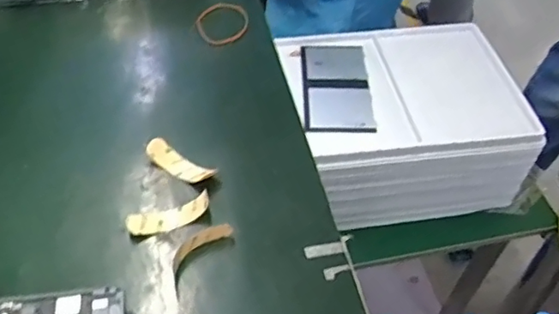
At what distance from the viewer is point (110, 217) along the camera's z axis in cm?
49.3

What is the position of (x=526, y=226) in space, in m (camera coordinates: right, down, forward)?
(0.358, 0.101, 0.793)

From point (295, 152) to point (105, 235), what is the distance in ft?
0.639

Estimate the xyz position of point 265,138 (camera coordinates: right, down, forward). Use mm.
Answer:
(-15, -19, 576)

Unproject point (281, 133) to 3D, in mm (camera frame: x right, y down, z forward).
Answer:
(2, -25, 571)

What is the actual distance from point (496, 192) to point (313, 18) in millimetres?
394

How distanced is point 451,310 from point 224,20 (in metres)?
0.691

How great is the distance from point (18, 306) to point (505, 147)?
583 millimetres

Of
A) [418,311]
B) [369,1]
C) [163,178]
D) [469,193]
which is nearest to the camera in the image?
[163,178]

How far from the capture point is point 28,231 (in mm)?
473

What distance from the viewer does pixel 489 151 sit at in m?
0.707

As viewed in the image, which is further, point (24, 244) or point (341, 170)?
point (341, 170)

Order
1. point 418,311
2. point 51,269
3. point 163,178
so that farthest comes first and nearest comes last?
point 418,311
point 163,178
point 51,269

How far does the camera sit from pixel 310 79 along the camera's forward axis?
2.451ft

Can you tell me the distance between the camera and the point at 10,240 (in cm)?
46.3

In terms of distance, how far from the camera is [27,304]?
0.398 meters

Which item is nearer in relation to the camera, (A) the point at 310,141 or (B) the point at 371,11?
(A) the point at 310,141

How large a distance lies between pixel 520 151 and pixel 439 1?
2.811ft

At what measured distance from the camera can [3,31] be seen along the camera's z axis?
665 mm

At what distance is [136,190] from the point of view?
50.9 cm

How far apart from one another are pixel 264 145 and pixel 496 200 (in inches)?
15.65

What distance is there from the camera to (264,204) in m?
0.510

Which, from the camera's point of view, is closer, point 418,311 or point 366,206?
point 366,206
